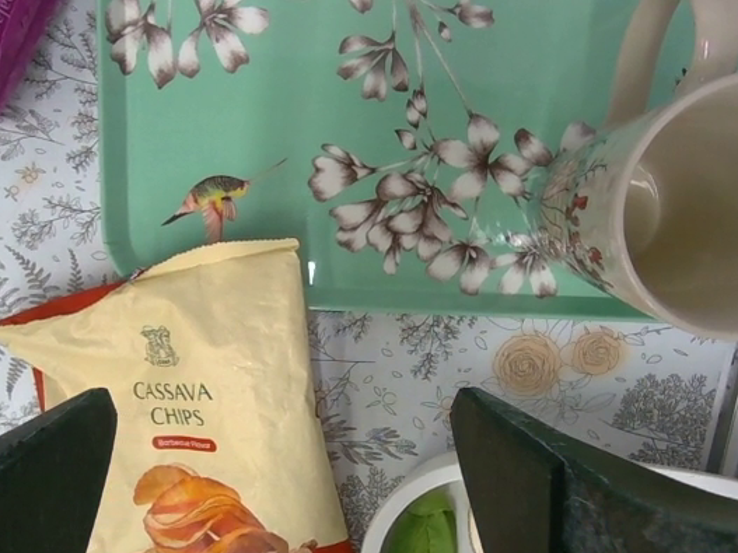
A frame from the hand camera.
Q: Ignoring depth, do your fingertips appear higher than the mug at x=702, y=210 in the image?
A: No.
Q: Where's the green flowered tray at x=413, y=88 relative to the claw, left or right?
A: Right.
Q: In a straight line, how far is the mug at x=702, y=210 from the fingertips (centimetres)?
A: 26.1cm.
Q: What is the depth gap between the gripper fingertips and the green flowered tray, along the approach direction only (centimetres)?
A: 24.0cm.
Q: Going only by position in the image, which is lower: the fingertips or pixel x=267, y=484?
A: Pixel x=267, y=484.
